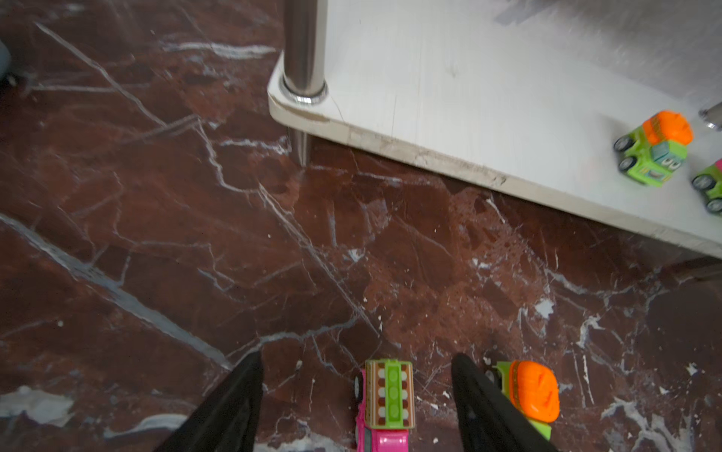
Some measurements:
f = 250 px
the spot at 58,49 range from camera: 20.6 centimeters
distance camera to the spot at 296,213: 20.0 centimeters
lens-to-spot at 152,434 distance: 13.2 centimeters
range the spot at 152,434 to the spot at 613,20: 66.6 centimeters
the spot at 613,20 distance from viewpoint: 37.6 centimeters
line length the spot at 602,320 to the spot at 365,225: 23.3 centimeters
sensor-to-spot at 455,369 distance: 9.0 centimeters
